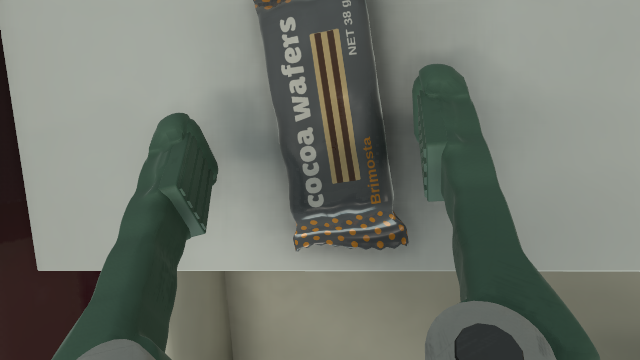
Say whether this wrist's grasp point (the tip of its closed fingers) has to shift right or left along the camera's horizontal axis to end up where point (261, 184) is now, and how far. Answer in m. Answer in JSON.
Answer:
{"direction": "left", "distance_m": 0.023}

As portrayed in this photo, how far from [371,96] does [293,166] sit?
0.04 m

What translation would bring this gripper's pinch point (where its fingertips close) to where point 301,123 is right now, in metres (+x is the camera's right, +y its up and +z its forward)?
(-0.002, 0.001, 0.001)

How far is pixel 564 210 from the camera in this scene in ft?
0.48

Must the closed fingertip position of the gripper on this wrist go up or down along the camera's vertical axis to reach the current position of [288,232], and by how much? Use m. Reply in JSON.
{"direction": "down", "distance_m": 0.044}

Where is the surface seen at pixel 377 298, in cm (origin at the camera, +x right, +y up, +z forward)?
(4.7, -9.6, 29.5)

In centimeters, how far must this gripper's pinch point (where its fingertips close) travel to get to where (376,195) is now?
3.6

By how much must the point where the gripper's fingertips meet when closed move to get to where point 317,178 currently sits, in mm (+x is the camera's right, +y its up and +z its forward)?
(4, -19, 2)

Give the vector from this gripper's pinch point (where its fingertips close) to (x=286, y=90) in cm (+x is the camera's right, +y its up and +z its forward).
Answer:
(-0.8, 1.3, 0.0)

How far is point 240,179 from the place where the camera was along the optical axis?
17.2cm

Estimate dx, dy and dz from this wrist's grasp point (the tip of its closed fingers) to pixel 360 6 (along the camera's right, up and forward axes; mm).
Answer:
(19, 42, -5)

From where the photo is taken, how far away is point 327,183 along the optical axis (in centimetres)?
13.6

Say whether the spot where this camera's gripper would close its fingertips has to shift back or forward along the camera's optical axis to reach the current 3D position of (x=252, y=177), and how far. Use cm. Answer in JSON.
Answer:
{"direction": "forward", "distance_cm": 3.7}

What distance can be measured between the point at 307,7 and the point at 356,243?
0.303ft

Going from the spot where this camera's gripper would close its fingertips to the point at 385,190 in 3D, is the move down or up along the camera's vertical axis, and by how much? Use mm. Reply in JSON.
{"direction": "down", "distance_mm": 23}

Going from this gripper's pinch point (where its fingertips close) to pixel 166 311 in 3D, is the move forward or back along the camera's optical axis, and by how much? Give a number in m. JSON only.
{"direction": "back", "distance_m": 0.044}

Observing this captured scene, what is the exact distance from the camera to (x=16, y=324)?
0.23 metres

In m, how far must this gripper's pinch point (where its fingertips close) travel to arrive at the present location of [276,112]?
0.01

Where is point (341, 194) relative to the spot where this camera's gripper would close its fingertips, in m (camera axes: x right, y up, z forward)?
(0.013, -0.025, 0.001)

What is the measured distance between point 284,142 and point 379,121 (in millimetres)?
36
